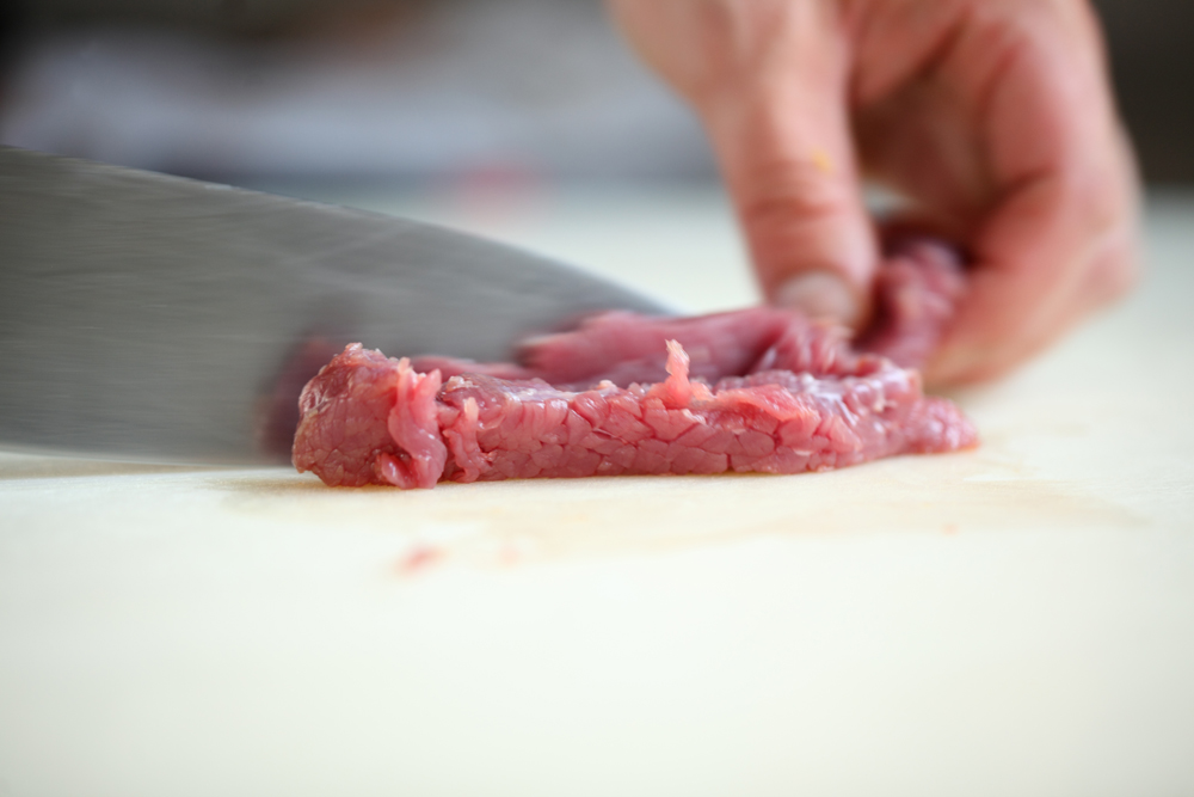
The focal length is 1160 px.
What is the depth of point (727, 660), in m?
0.165
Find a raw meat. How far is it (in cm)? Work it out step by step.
Pixel: (647, 398)
Opposite edges: (299, 436), (934, 345)
Size in pixels = sqrt((934 - 299)^2 + (436 - 345)^2) = 641 px
Real size ≈ 12.0 cm
Distance from the camera = focal length * real size / size in pixels = 1160 * 12.0 / 641 = 21.7 cm
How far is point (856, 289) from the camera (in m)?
0.284
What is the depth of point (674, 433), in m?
0.214
